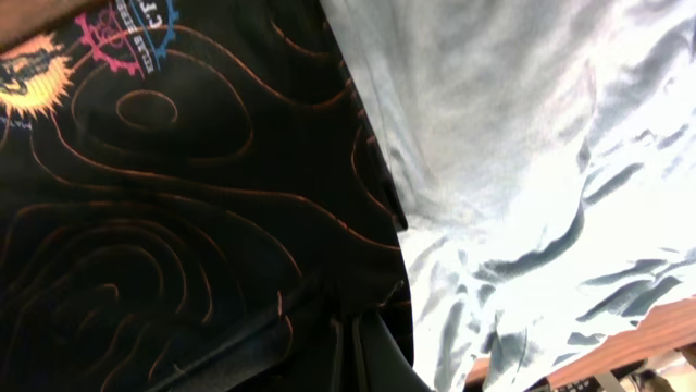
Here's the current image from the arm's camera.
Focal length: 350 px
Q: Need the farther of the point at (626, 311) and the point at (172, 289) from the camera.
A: The point at (626, 311).
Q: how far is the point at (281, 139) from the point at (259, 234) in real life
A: Roughly 2.3 inches.
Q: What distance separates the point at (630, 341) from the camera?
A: Roughly 12.7 inches.
